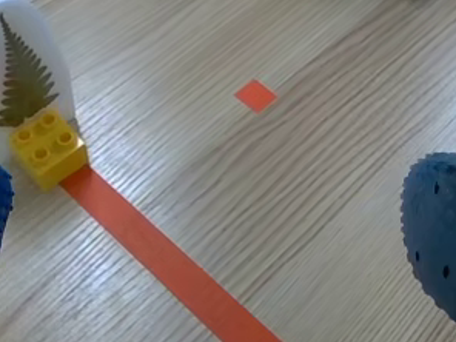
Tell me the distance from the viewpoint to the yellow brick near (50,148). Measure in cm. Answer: 33.0 centimetres.
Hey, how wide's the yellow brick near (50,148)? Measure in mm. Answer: 34 millimetres.
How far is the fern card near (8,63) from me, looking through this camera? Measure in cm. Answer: 30.4 centimetres.
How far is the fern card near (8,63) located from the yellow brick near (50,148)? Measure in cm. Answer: 5.2 centimetres.
